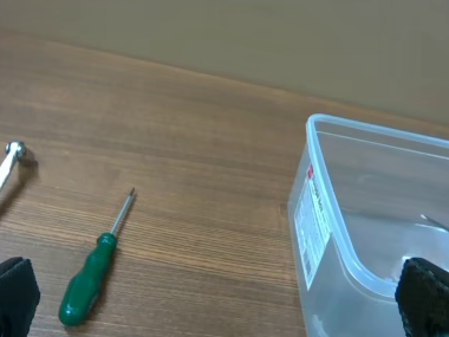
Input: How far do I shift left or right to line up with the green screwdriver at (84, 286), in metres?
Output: About 0.09m left, I think.
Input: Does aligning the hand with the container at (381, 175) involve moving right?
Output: Yes
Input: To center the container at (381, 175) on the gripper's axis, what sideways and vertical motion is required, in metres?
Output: Move the gripper 0.15m right and 0.12m down.
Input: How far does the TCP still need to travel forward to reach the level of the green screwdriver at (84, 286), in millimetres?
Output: 111mm.
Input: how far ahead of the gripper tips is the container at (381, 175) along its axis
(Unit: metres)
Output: About 0.24m.
